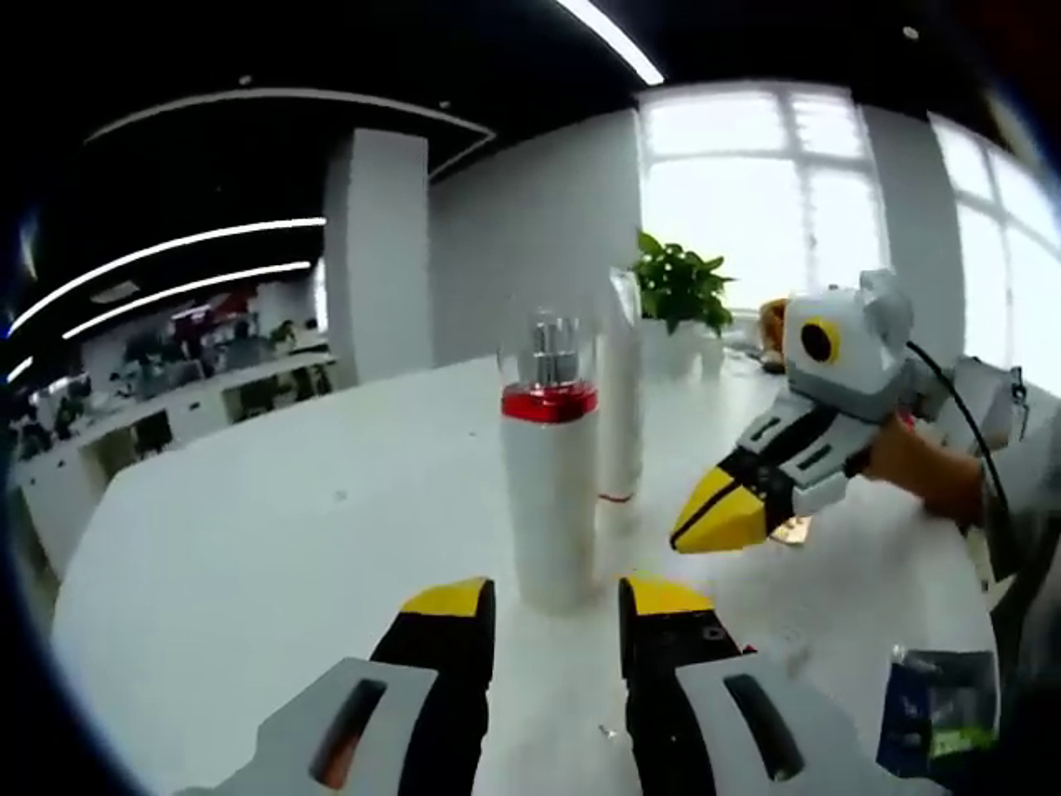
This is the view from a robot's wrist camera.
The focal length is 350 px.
Benchmarked against the white bottle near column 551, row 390, is the potted plant farther or closer from the viewer's standpoint? Return JSON.
Answer:
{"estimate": "farther"}
Fingers open to 2.4 centimeters. Is the white bottle too wide for them? Return JSON.
Answer:
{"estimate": true}
